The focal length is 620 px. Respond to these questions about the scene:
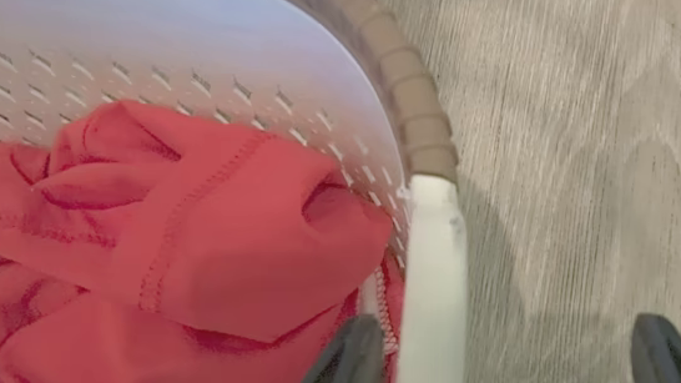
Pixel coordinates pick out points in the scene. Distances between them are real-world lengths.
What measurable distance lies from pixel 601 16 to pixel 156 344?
24.6 centimetres

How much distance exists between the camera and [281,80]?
18.8 centimetres

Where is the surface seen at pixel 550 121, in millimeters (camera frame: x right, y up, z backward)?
(98, 34, -281)

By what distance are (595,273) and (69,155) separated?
203mm

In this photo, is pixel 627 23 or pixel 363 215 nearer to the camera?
pixel 363 215

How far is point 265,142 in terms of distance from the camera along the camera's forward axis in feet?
0.65

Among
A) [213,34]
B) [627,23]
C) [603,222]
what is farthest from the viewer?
[627,23]

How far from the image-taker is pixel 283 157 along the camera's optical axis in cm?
19.3

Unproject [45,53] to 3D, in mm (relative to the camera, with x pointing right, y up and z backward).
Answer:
(-85, 40, -209)

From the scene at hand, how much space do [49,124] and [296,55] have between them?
10.0 centimetres

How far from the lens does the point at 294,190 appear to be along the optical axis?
0.19 metres

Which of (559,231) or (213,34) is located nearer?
(213,34)

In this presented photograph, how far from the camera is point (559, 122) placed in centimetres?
27.9

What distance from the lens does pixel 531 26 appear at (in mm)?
300

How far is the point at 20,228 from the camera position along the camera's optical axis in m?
0.23

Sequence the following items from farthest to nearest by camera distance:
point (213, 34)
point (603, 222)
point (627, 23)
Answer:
point (627, 23) > point (603, 222) > point (213, 34)

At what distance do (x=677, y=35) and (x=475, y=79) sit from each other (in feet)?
0.34

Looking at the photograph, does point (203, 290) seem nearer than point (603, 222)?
Yes

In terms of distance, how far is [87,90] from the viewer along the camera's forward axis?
8.52 inches

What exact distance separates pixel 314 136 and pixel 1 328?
0.383 ft

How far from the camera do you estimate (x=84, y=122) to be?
221mm

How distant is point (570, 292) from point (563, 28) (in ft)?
0.44

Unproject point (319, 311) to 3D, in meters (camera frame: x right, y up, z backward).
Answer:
(-0.006, -0.037, -0.196)
